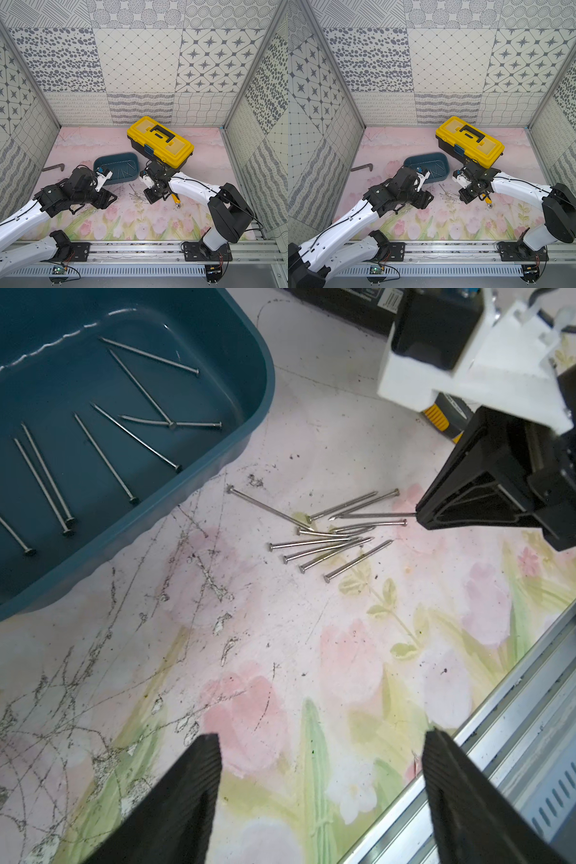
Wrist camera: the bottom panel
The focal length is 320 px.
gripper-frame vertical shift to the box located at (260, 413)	Up 8 cm.
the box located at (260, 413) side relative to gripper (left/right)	Left.
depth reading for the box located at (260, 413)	21 cm.
